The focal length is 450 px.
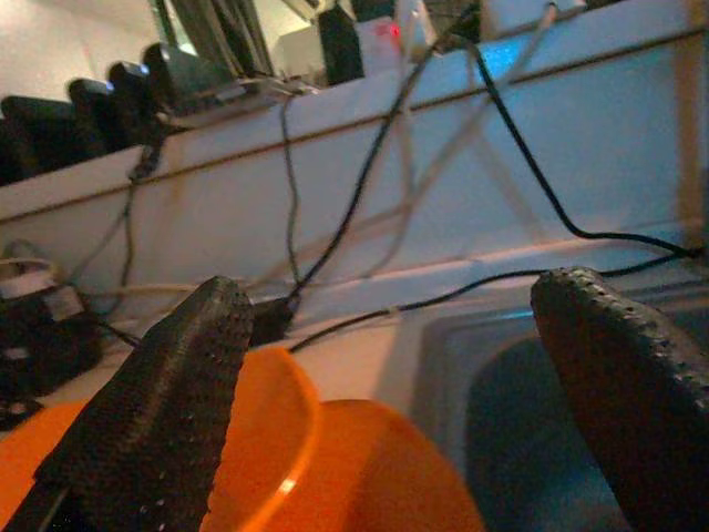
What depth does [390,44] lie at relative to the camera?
456 mm

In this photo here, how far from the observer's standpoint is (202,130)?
0.461 metres

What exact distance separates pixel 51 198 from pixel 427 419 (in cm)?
52.6

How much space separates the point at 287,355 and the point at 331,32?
0.378m

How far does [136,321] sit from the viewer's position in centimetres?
57.0

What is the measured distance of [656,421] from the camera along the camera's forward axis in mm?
63

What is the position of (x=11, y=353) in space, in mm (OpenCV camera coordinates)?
(-380, 87, 490)

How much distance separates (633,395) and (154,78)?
0.588m

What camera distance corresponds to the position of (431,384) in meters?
0.333

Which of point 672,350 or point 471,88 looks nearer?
point 672,350

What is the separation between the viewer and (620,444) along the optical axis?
71 mm

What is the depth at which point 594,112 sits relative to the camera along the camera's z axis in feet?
1.300

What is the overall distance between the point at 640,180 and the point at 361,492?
1.245 ft

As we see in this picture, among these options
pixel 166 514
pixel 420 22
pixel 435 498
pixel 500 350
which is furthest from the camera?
pixel 420 22

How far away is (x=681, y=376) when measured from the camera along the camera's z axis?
0.060 metres

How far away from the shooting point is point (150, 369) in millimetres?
68

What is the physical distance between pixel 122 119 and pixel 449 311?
48.0cm

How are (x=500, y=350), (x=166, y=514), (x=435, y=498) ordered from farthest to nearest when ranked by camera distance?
(x=500, y=350) → (x=435, y=498) → (x=166, y=514)

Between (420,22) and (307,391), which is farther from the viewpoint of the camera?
(420,22)

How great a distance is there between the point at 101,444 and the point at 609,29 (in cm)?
46.1

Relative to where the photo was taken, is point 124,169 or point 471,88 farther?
point 124,169

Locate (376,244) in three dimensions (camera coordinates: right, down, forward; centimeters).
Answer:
(2.1, -3.1, 48.7)

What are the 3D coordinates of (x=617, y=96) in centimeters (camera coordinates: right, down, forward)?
(23.1, -15.6, 38.9)
